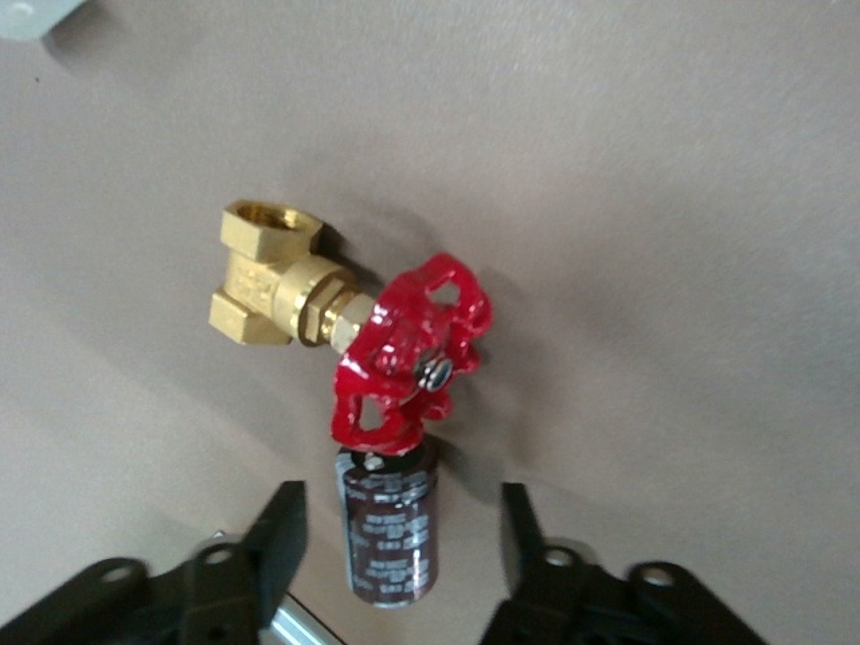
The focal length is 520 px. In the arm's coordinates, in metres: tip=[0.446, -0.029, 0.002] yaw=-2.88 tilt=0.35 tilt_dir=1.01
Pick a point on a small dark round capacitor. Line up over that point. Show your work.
Small dark round capacitor: pixel (391, 539)
Where the gripper would land: (401, 525)
Gap right in the image ≈ 0.002 m
Gap up in the image ≈ 0.009 m (measured parallel to the ground, though from here the point appears below the landing spot)
Image right, in the arm's axes = (cos(yaw), sin(yaw)) = (cos(-2.88), sin(-2.88)) = (-0.966, -0.259)
Image up, in the arm's axes = (-sin(yaw), cos(yaw)) = (0.259, -0.966)
Move = gap right × image right + gap up × image up = 0.002 × (-0.966, -0.259) + 0.009 × (0.259, -0.966) = (0.000, -0.009) m
Goal = tip + move = (0.446, -0.029) + (0.000, -0.009) = (0.446, -0.038) m
Distance to move = √(0.000² + (-0.009)²) = 0.009 m
Lined up before moving (within 0.02 m)? 0.009 < 0.02, so yes
